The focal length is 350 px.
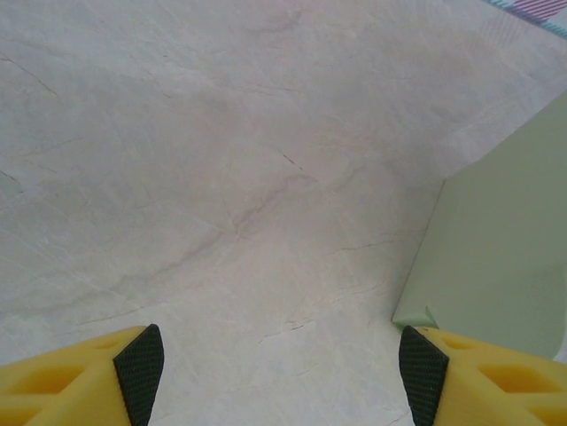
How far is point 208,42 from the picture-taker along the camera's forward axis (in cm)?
24.7

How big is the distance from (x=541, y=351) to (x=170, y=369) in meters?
0.172

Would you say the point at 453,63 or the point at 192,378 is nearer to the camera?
the point at 192,378

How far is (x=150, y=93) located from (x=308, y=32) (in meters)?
0.152

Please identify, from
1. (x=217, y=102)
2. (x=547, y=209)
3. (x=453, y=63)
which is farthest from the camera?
(x=453, y=63)

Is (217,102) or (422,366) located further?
(217,102)

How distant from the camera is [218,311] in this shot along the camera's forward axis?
20.3cm

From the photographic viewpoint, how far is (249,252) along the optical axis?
8.69 inches

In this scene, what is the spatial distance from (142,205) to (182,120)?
0.063 metres

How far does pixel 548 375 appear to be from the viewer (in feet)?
0.212

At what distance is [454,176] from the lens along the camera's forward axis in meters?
0.302

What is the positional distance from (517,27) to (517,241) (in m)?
0.441

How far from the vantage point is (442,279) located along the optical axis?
22.6 cm

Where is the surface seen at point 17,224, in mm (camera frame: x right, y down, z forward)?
(-130, 5, 172)

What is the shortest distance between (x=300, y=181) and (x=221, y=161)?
0.195 feet

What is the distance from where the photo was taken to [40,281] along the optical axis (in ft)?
0.557

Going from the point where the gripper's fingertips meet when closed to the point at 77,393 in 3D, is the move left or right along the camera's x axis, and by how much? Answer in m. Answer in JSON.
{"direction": "left", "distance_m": 0.036}

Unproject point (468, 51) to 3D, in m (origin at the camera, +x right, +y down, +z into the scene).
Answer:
(0.219, -0.188, 0.397)

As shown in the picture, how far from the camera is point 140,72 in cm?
22.0

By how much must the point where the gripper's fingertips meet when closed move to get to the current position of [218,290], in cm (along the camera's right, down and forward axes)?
(-3.6, 1.0, 11.3)

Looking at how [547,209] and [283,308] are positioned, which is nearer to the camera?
[547,209]

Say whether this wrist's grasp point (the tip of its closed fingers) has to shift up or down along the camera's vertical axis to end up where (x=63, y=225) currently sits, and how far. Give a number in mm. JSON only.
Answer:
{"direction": "up", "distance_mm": 29}

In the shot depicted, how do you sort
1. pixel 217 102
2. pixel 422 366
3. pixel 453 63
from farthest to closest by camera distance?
pixel 453 63 > pixel 217 102 > pixel 422 366

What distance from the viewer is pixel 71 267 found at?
17.7 cm

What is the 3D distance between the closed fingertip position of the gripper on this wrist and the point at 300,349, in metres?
0.136

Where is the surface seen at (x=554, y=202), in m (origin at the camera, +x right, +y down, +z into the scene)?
(0.136, -0.006, 0.170)

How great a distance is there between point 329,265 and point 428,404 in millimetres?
165
